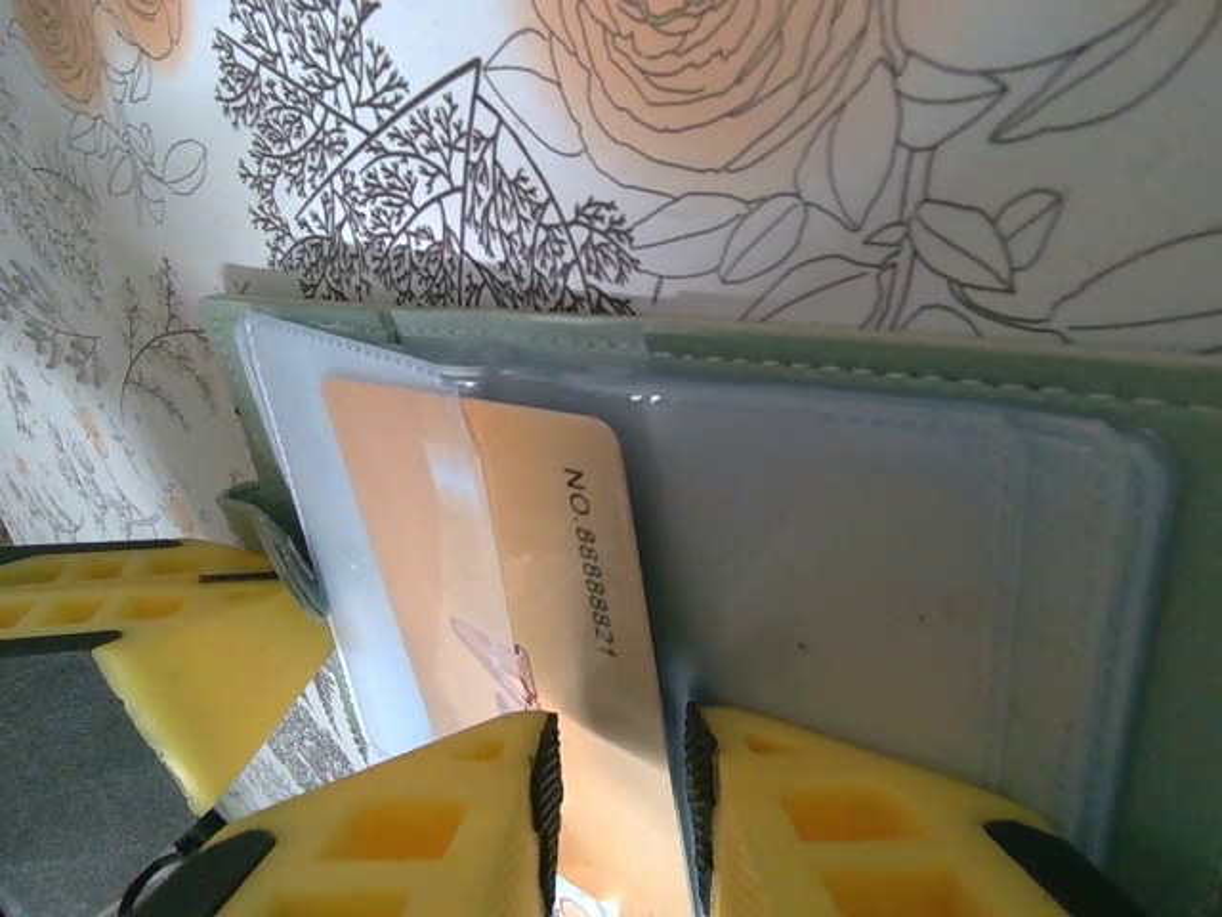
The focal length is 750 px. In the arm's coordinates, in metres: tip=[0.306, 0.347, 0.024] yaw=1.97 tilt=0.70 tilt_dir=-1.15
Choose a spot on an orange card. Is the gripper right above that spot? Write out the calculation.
Orange card: at (573, 631)
Spot straight below the gripper: (638, 730)
Gap right in the image ≈ -0.009 m
Gap up in the image ≈ 0.012 m
Image right, in the arm's axes = (cos(yaw), sin(yaw)) = (cos(1.97), sin(1.97)) = (-0.389, 0.921)
Image up, in the arm's axes = (-sin(yaw), cos(yaw)) = (-0.921, -0.389)
Move = gap right × image right + gap up × image up = -0.009 × (-0.389, 0.921) + 0.012 × (-0.921, -0.389) = (-0.008, -0.013) m
Target = tip + move = (0.306, 0.347) + (-0.008, -0.013) = (0.298, 0.334) m
Length of the move = √((-0.008)² + (-0.013)²) = 0.015 m
Lined up (within 0.02 m)? 0.015 < 0.02, so yes
